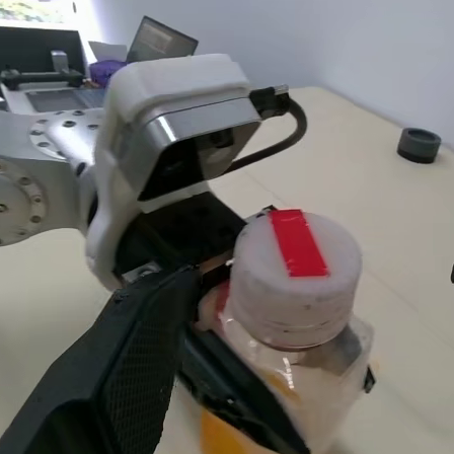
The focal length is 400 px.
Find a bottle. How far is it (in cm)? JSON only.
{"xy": [283, 313], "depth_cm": 10.8}
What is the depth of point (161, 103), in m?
0.117
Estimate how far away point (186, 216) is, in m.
0.167
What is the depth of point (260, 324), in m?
0.114
